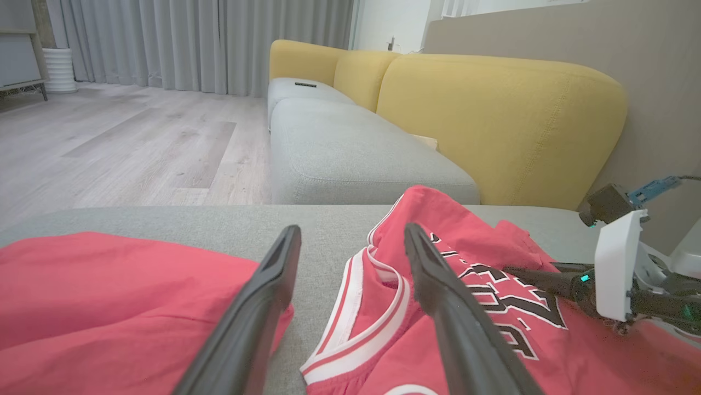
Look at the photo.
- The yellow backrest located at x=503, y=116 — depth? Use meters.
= 0.747
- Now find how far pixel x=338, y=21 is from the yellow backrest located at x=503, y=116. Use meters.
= 3.189
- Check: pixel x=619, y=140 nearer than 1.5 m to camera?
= yes
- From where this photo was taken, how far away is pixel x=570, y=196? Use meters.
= 0.770
